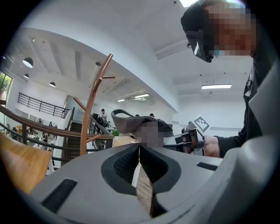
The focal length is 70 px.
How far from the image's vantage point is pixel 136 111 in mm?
5846

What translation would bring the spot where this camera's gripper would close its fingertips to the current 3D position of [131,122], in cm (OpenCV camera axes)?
(-2.9, -2.7, 3.6)

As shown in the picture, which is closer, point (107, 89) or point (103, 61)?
point (103, 61)

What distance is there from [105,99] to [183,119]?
6816mm

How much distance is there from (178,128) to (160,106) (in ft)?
6.343

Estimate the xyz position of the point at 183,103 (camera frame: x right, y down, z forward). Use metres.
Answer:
(2.609, -0.518, 3.545)

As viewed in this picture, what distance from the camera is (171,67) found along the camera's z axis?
7.063 feet

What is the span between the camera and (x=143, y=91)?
4241mm

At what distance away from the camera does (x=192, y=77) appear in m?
2.271

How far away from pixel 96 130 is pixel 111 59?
6.931 ft

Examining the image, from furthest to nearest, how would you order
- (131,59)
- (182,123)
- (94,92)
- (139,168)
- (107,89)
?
(107,89) → (182,123) → (131,59) → (139,168) → (94,92)

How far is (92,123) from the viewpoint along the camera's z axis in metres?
2.814

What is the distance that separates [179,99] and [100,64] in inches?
166.29

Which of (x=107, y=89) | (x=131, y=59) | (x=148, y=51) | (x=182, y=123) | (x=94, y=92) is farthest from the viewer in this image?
(x=107, y=89)

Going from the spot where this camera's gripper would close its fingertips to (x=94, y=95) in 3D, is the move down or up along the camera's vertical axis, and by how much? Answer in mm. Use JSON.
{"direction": "up", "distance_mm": 141}

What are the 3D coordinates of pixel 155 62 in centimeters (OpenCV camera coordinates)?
(49.2, -156.6, 180.5)

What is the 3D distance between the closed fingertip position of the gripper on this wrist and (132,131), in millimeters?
61

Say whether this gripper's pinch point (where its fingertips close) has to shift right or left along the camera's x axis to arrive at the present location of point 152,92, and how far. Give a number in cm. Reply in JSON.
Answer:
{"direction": "right", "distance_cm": 32.0}

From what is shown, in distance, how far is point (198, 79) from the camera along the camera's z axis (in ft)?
7.157

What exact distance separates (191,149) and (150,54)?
2314mm

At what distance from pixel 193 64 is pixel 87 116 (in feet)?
10.162

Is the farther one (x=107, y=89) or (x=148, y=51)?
(x=107, y=89)

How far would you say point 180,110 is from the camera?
3600mm

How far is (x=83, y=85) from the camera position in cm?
444.2

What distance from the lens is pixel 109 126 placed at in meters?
2.912

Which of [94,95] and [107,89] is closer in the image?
[94,95]

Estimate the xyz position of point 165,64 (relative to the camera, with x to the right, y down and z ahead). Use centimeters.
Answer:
(94.0, -179.2, 208.5)
